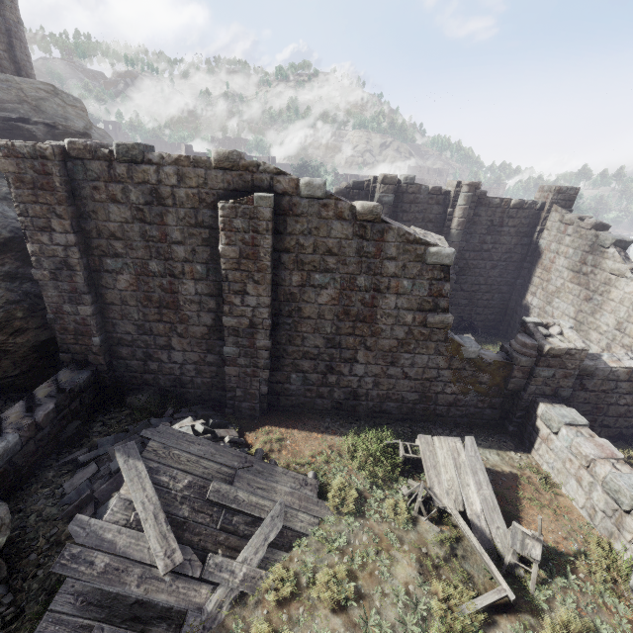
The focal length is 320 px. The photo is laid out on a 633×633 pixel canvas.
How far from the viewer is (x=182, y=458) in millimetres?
6855

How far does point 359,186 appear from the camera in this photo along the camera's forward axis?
53.8 ft

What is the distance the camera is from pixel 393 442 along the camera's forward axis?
9008mm

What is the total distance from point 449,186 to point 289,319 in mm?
13004

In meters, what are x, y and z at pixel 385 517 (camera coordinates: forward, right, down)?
(7.34, 1.59, 4.67)

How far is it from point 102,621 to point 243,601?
7.10 ft

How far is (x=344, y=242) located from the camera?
838 centimetres

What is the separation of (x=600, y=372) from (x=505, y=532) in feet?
20.8

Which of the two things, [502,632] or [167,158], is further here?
[167,158]

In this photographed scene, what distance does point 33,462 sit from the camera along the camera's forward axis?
757 centimetres

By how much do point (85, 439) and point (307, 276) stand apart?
7.61 meters

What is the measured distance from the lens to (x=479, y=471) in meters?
7.95

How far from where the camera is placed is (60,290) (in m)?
8.68

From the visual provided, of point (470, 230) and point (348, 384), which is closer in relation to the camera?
point (348, 384)

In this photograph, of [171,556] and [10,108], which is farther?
[10,108]

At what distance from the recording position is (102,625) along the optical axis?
4.81 m

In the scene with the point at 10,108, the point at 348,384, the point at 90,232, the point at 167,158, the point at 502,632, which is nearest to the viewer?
the point at 502,632

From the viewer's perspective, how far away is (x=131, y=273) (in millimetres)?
8781

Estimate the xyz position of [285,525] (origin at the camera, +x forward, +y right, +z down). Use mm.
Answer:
(6719, -661, 4441)

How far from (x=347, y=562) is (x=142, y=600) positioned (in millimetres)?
3680

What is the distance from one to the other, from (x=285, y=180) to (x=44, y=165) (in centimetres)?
559

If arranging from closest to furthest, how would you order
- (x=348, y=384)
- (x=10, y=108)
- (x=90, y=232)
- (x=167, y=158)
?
(x=167, y=158) → (x=90, y=232) → (x=348, y=384) → (x=10, y=108)

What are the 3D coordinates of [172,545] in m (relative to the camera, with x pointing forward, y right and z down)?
(5.65, -2.57, 4.09)
